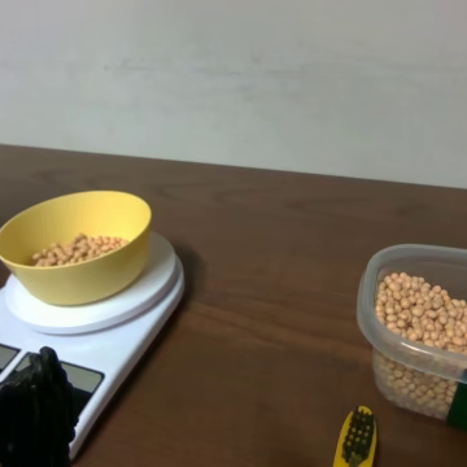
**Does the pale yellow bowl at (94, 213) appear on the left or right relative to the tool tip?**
left

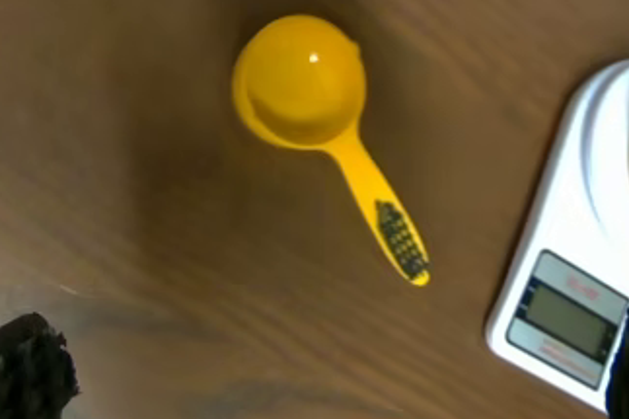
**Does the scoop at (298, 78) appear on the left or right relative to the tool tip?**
left

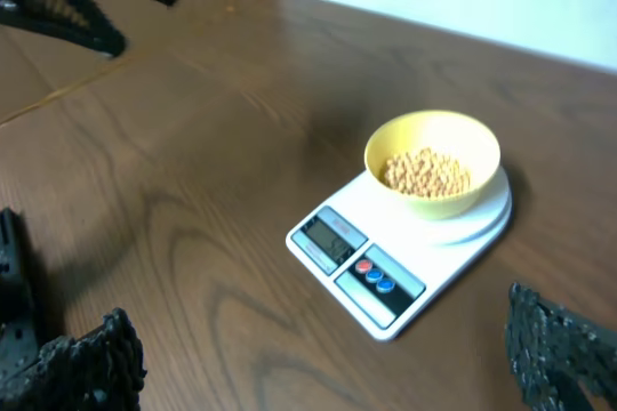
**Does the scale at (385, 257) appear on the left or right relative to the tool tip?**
right

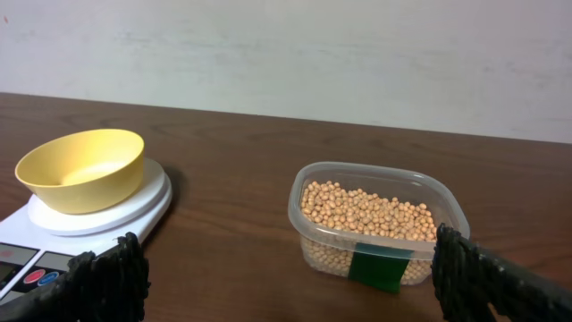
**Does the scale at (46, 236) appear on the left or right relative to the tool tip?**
left

